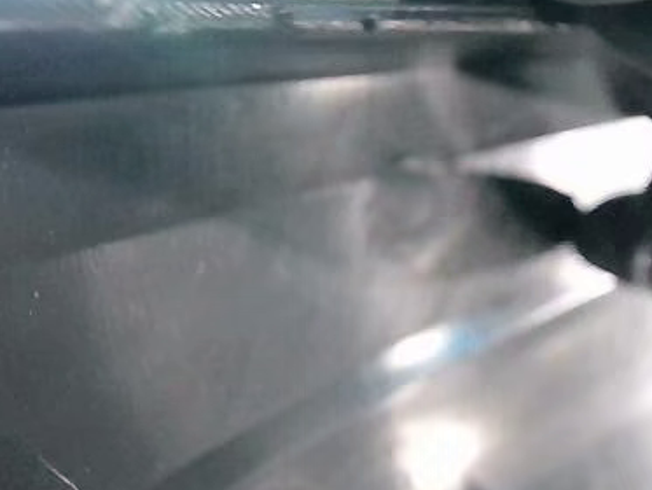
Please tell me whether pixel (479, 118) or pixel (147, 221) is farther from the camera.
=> pixel (479, 118)
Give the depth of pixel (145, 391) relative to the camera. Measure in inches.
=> around 3.1 inches
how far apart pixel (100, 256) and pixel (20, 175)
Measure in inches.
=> around 0.5 inches
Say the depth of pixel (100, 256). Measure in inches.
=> around 3.0 inches
